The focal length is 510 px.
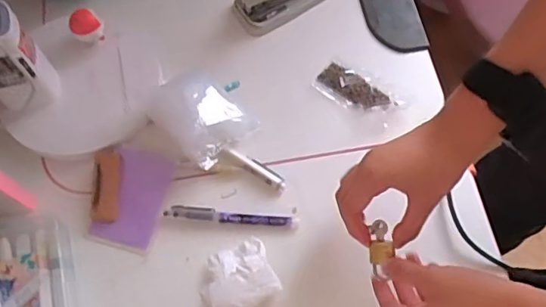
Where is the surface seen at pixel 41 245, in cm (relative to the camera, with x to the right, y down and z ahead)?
(-21.4, 8.5, 46.9)

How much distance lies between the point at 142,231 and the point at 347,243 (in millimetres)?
201

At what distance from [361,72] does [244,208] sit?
19.9 cm

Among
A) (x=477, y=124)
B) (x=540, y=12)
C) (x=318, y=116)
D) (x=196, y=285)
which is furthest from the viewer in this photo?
(x=318, y=116)

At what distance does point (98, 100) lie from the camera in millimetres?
530

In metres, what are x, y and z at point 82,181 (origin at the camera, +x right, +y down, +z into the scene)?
(-0.195, 0.028, 0.517)

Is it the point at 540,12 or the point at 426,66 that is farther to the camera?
the point at 426,66

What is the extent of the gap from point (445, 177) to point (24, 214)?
0.388 m

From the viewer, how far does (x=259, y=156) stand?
1.707 ft

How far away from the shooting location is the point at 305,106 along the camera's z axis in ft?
1.782

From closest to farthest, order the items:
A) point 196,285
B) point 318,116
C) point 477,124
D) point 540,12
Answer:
point 540,12, point 477,124, point 196,285, point 318,116

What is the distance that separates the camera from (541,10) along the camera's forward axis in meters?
0.337

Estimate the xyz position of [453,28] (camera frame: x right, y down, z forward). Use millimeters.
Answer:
(462, -320, 1294)

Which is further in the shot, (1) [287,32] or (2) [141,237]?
(1) [287,32]

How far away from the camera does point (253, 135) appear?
523 mm

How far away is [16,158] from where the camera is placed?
50.5cm

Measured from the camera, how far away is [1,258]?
0.453 metres

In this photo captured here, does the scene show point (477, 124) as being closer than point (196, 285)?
Yes

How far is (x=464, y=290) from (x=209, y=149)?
0.256 m

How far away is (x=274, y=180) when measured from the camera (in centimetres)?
50.6

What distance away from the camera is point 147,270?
47.9cm

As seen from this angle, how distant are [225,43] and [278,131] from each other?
125mm

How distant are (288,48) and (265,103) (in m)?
0.077
